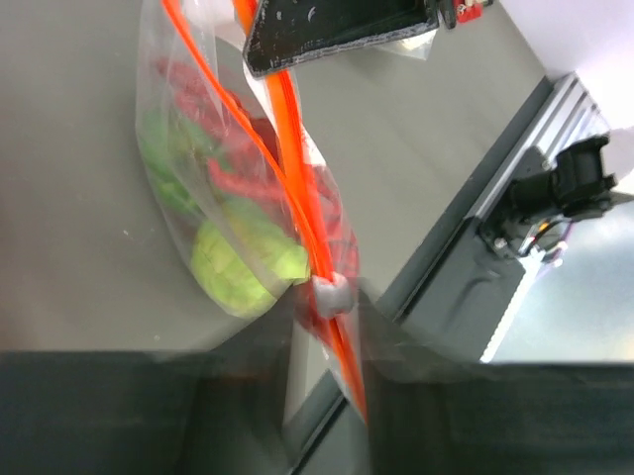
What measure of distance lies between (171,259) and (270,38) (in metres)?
0.238

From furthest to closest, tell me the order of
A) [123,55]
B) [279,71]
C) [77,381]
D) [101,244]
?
[123,55] → [101,244] → [279,71] → [77,381]

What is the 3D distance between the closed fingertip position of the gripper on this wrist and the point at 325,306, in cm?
1.8

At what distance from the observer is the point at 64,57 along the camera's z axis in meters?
0.327

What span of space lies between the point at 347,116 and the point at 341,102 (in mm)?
17

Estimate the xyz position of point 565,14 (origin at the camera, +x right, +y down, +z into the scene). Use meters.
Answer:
(0.393, -0.363, 0.620)

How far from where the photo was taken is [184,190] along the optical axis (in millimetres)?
321

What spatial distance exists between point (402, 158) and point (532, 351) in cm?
31.8

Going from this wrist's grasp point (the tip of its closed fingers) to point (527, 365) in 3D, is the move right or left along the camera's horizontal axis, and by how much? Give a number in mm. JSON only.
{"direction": "right", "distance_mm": 17}

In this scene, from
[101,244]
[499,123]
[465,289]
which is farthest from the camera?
[499,123]

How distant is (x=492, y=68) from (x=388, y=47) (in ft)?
0.754

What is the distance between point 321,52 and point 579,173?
0.407m

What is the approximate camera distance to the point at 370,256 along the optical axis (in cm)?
43.5

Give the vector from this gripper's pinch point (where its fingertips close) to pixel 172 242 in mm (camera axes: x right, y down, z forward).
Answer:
(-134, -15, 194)

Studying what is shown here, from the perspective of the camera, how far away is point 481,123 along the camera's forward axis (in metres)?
0.556

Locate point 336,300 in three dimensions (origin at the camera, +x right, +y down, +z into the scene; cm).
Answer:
(0.5, 2.1, 13.2)

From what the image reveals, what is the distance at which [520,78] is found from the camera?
616mm

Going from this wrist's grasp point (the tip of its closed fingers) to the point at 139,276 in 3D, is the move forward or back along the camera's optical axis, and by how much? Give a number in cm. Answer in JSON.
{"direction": "forward", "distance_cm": 17.7}

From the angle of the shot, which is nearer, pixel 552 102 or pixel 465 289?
pixel 465 289

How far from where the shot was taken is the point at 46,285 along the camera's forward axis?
0.971 ft

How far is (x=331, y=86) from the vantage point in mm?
446

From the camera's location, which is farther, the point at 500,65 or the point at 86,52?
the point at 500,65

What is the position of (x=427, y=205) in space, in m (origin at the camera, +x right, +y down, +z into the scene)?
(0.132, -0.041, 0.485)

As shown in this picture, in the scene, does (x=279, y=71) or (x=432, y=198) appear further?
(x=432, y=198)

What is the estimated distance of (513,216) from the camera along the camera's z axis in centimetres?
53.0

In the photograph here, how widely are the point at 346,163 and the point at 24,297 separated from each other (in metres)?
0.321

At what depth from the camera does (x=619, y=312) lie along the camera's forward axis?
626 mm
